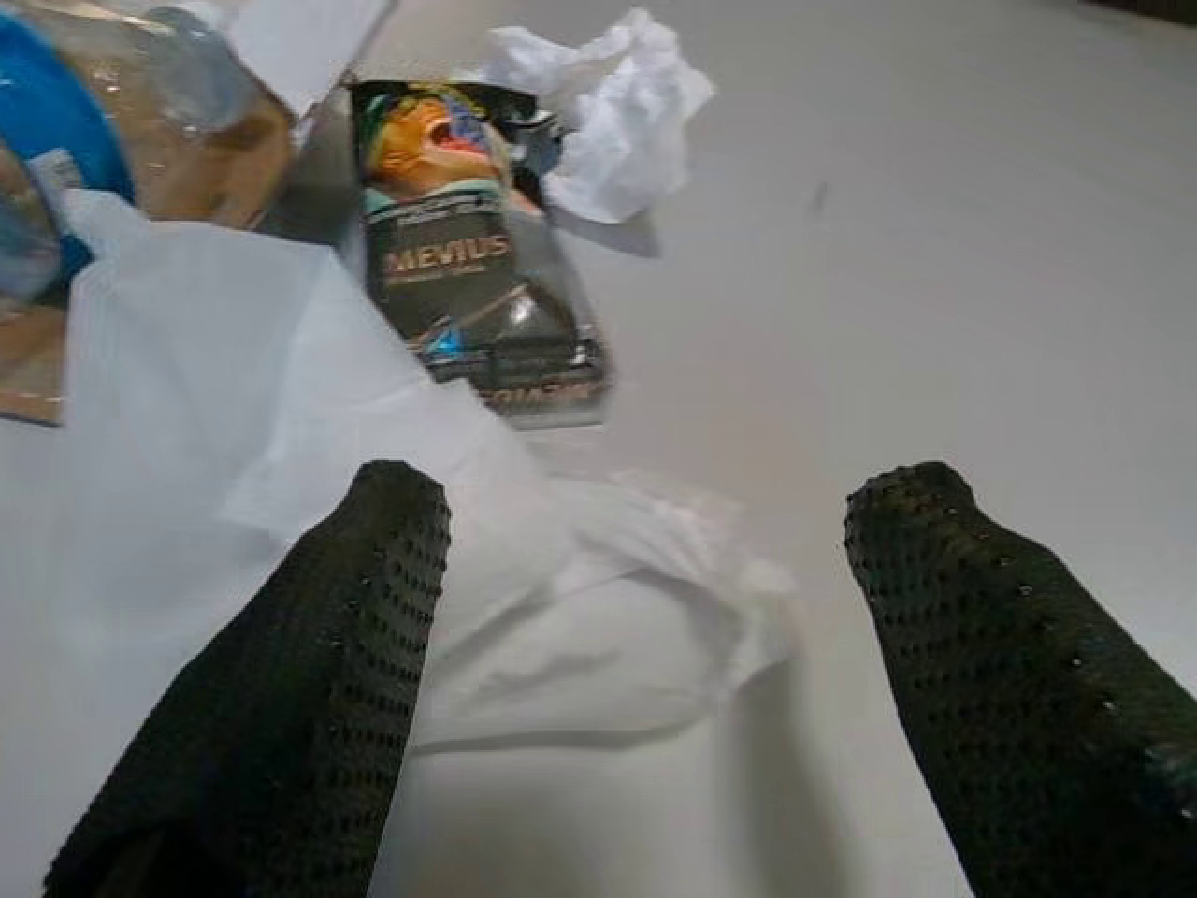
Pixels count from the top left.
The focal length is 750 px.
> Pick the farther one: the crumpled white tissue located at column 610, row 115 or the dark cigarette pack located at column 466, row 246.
The crumpled white tissue
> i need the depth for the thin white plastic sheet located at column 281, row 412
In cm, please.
12.4 cm
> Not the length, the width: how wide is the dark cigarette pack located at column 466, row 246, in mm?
48 mm
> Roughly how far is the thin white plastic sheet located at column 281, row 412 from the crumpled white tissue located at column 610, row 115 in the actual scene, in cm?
15.4 cm
